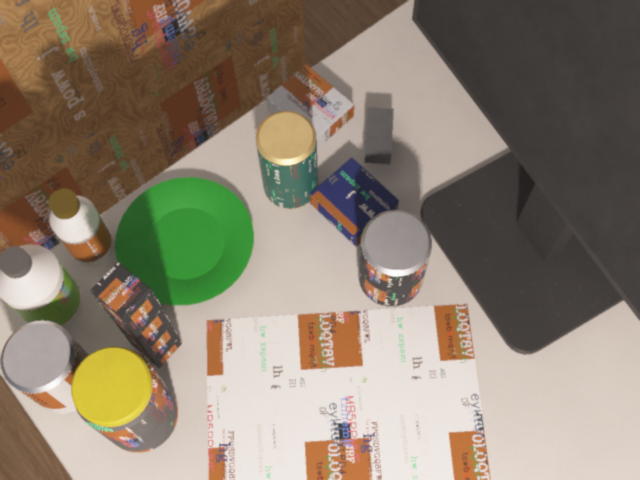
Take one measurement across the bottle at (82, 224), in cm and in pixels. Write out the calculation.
Actual size ≈ 4.7 cm
Edge pixels: (60, 239), (98, 214)
Size in pixels = √((98 - 60)² + (239 - 214)²) = 45 px
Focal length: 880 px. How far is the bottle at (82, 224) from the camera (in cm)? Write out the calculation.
Depth = focal length × actual size / size in pixels = 880 × 4.7 / 45 = 91.9 cm
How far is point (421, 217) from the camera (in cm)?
103.9
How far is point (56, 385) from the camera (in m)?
0.867
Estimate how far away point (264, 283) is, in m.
1.017
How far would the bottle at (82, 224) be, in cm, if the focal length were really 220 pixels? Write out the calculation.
Depth = focal length × actual size / size in pixels = 220 × 4.7 / 45 = 23.0 cm
